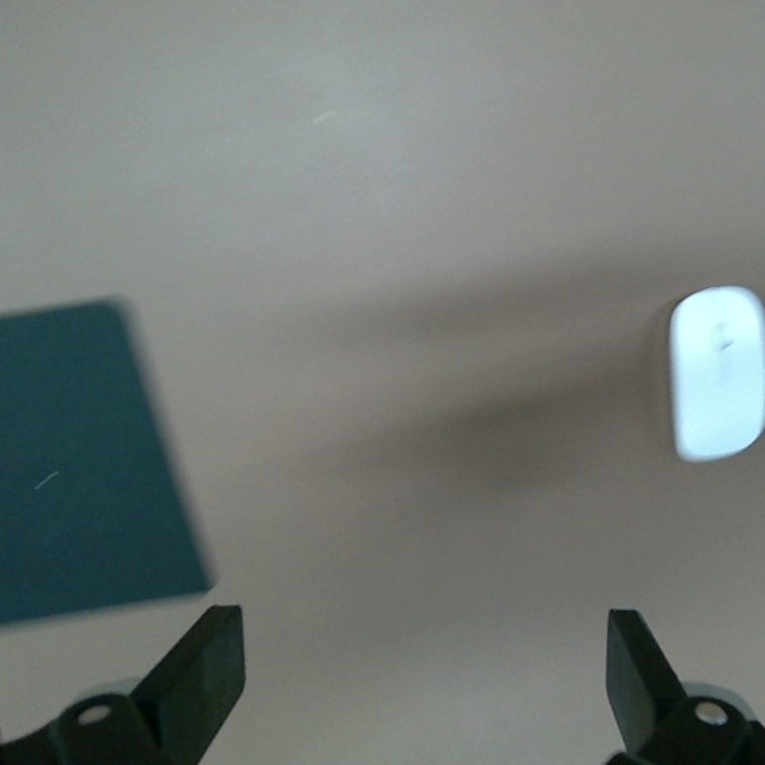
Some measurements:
Would a sideways shift to the camera's left take the gripper away from or toward the mouse?
[A] toward
[B] away from
B
If someone said the camera shows the mouse on the gripper's left, would you agree or disagree?
[A] disagree
[B] agree
A
